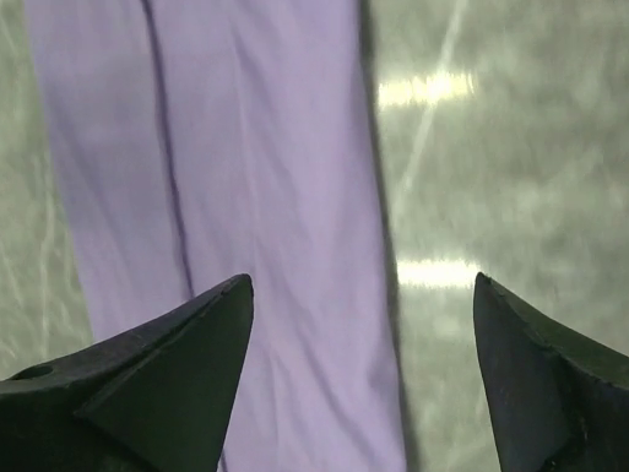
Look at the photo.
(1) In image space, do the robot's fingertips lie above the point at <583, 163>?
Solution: No.
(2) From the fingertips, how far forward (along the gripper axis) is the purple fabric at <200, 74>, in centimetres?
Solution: 17.8 centimetres more.
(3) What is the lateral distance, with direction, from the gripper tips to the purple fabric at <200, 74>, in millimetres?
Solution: Looks like 105 millimetres left.
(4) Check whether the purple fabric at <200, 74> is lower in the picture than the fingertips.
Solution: No.
